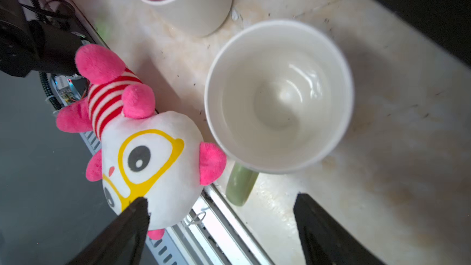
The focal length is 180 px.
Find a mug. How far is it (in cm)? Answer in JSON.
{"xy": [278, 94], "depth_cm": 19.2}
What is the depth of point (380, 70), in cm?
17.1
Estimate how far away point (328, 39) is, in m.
0.095
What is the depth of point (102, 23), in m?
0.290
